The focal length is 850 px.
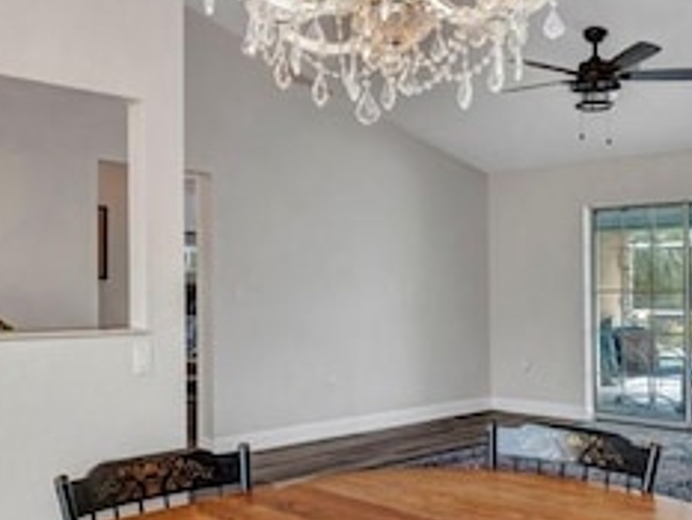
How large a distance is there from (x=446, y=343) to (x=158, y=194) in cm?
510

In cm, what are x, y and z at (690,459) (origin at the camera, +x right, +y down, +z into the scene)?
(240, 140, 591)

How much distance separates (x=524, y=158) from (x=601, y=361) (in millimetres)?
1996

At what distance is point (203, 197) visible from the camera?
595 centimetres

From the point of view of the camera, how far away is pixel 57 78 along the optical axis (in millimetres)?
2986

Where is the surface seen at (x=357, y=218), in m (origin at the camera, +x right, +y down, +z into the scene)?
(0.10, -0.33, 7.05)

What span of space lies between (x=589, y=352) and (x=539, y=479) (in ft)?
19.9

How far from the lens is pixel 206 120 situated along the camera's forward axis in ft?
19.3

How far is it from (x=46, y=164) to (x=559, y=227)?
15.9 ft

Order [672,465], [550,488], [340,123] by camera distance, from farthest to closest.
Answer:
[340,123] > [672,465] > [550,488]

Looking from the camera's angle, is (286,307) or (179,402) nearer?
(179,402)

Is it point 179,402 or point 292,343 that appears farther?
point 292,343

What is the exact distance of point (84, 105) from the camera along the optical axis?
16.5ft

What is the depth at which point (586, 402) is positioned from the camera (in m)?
7.79

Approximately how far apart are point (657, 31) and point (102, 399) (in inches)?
156

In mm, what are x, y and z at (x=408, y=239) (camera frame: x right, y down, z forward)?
(549, -167, 7540)

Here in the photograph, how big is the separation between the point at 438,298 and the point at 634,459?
19.2 feet

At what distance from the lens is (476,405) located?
821cm

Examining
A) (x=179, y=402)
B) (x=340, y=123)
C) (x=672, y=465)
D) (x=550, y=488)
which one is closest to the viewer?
(x=550, y=488)

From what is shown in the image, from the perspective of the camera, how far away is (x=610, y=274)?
25.9 feet

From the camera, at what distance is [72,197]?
496cm

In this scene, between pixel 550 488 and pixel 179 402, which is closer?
pixel 550 488

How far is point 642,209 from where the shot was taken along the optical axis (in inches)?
300
